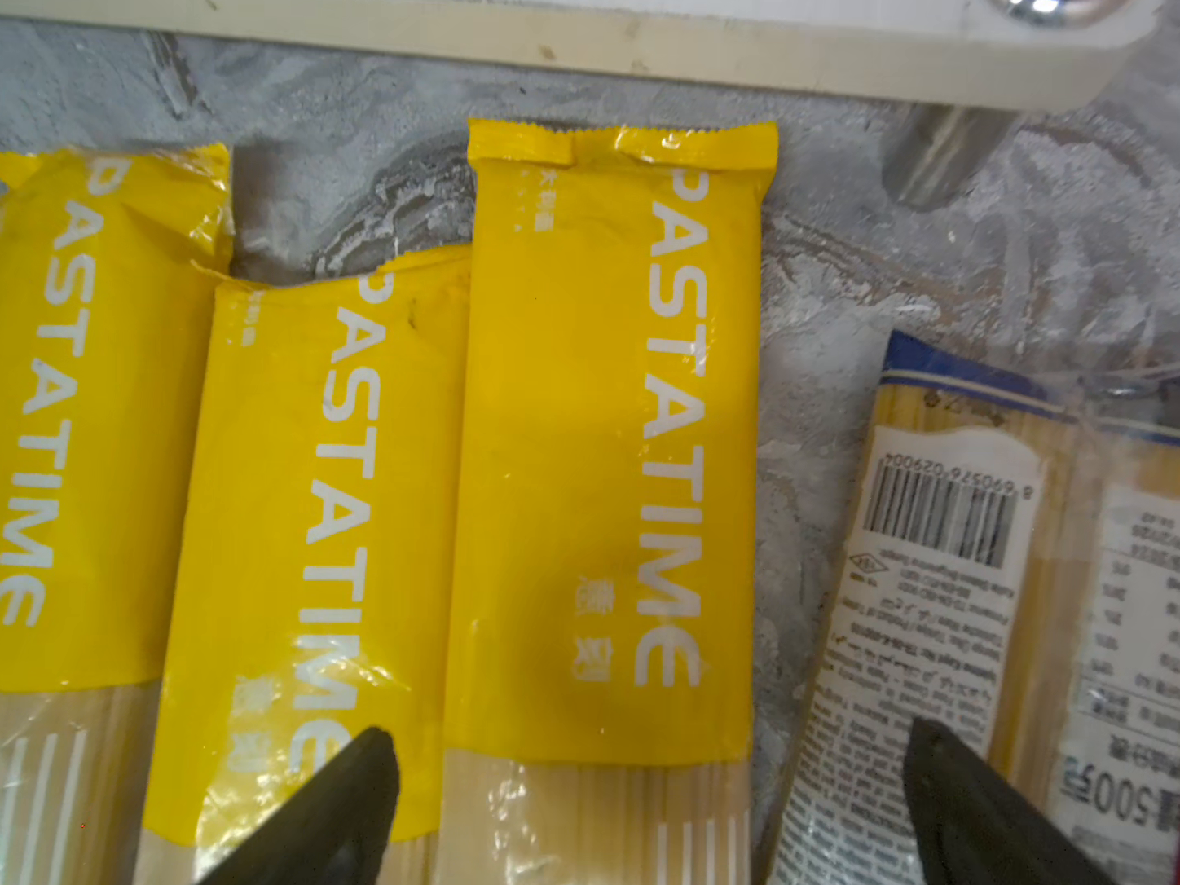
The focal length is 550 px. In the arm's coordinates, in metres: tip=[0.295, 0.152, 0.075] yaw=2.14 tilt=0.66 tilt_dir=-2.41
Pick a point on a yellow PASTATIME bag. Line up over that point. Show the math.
Yellow PASTATIME bag: pixel (309, 625)
Going straight down, the gripper lands at: (656, 698)
Error right in the picture ≈ -0.089 m
Error up in the picture ≈ 0.015 m
Picture right, in the arm's axes = (cos(yaw), sin(yaw)) = (cos(2.14), sin(2.14)) = (-0.539, 0.842)
Picture up, in the arm's axes = (-sin(yaw), cos(yaw)) = (-0.842, -0.539)
Move = error right · picture right + error up · picture up = -0.089 · (-0.539, 0.842) + 0.015 · (-0.842, -0.539) = (0.035, -0.083) m
New position = tip + move = (0.295, 0.152) + (0.035, -0.083) = (0.330, 0.069) m
Length of the move = √(0.035² + (-0.083)²) = 0.090 m
Lined up to begin with (within 0.02 m)? 0.090 ≥ 0.02, so no
